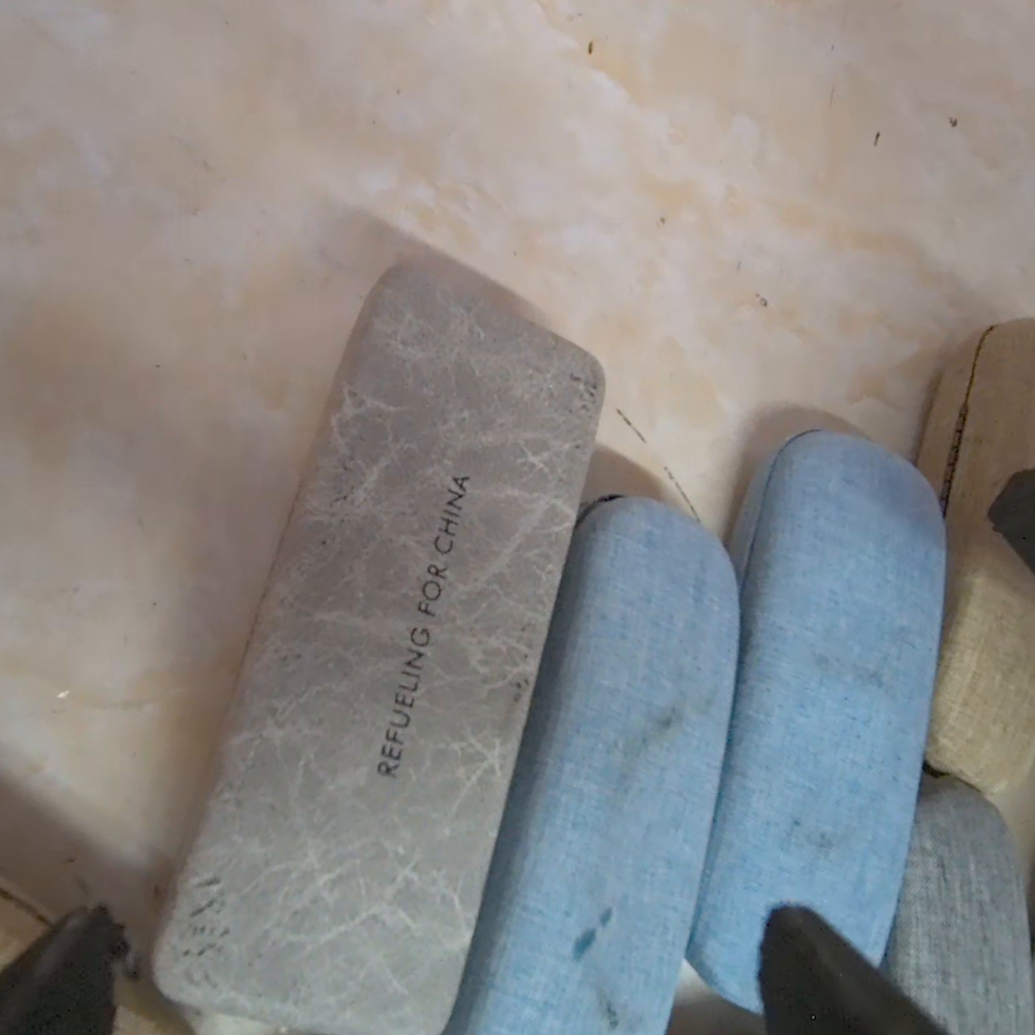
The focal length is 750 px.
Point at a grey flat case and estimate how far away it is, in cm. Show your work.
Location: (382, 654)
Edge pixels: (257, 618), (528, 703)
Size in the image = sqrt((528 - 257)^2 + (703 - 618)^2) = 284 px
Physical size ≈ 6.5 cm
Distance = focal length * physical size / size in the image = 750 * 6.5 / 284 = 17.2 cm
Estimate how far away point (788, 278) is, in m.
0.265
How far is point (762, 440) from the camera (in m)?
0.252
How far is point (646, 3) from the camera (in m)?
0.259
